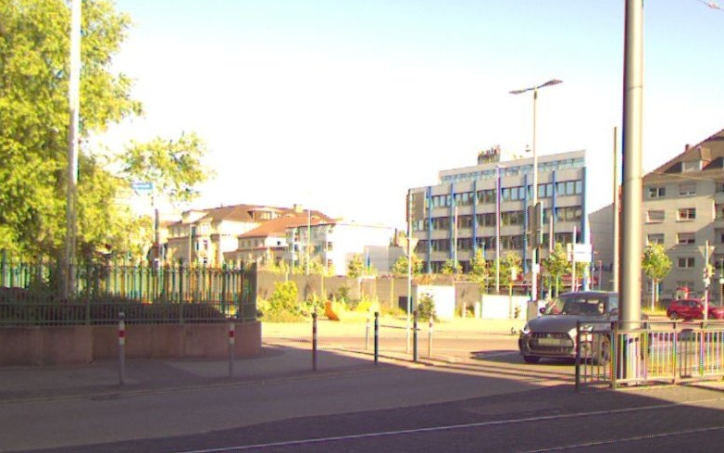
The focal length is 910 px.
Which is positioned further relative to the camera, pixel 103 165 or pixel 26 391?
pixel 103 165

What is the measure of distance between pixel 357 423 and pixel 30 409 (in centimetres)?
387

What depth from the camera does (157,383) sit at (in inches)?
519

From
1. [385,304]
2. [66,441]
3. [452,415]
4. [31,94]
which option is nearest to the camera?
[66,441]

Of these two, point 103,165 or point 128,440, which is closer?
point 128,440

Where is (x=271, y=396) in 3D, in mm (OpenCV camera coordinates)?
(-1169, 2119, 11660)

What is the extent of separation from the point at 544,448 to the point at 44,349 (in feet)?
34.3

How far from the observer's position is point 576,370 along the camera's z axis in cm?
1516

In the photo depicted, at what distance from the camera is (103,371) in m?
13.9

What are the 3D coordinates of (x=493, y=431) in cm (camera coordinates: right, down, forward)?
(126, 189, 860)

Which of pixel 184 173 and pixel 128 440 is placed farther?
pixel 184 173

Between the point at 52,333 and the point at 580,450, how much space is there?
10741mm

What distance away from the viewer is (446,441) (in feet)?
26.3

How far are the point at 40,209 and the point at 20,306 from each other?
41.9 m

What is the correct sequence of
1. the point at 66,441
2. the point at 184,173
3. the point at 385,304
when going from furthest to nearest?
the point at 184,173
the point at 385,304
the point at 66,441

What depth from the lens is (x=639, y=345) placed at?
13.3m

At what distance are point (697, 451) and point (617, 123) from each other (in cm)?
702

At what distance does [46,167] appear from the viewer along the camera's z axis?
55820 mm

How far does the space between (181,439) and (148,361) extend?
7.84 m

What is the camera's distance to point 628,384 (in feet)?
41.3

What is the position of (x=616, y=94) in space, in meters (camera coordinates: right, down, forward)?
(3.89, -1.92, 14.12)

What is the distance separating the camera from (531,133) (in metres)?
33.8

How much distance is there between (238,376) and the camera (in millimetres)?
14197
